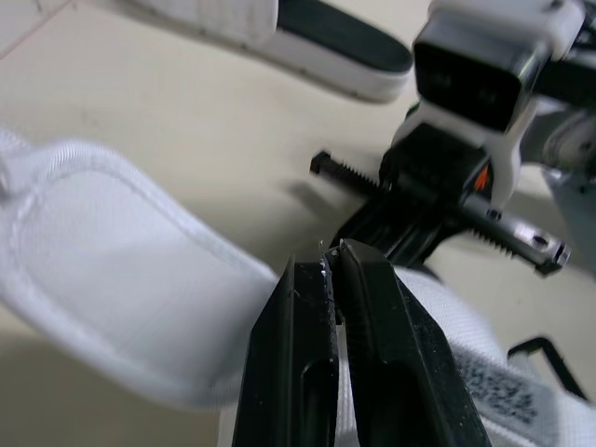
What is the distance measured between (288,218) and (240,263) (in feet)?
0.341

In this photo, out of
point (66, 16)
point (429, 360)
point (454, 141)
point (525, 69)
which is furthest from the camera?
point (66, 16)

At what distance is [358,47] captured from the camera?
0.963 ft

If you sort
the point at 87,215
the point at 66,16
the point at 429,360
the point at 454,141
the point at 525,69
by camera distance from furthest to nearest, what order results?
1. the point at 66,16
2. the point at 454,141
3. the point at 525,69
4. the point at 87,215
5. the point at 429,360

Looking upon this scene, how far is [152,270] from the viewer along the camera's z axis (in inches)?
3.66

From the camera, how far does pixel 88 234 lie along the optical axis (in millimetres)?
82

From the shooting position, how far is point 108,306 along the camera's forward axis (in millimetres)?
82

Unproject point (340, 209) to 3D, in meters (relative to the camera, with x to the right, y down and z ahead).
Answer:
(0.025, -0.009, 0.221)

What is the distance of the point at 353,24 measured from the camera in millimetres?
316

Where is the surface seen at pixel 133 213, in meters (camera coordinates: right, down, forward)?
(-0.041, -0.003, 0.090)

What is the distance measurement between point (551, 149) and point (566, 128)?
0.049 ft

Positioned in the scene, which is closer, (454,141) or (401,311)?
(401,311)

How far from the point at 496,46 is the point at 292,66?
207 mm

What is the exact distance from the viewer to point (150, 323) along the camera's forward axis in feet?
0.277

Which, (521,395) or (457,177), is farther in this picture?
(457,177)

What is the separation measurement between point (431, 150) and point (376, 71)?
0.157 metres

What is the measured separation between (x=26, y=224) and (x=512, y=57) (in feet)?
0.464

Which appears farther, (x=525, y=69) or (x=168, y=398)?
(x=525, y=69)

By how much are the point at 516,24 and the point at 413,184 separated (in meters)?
0.068

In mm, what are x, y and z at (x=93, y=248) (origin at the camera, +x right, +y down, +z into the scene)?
(-49, 6, 87)

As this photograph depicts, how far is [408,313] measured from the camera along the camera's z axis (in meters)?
0.066

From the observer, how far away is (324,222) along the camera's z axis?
0.699ft

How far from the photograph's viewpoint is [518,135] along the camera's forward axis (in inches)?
6.18
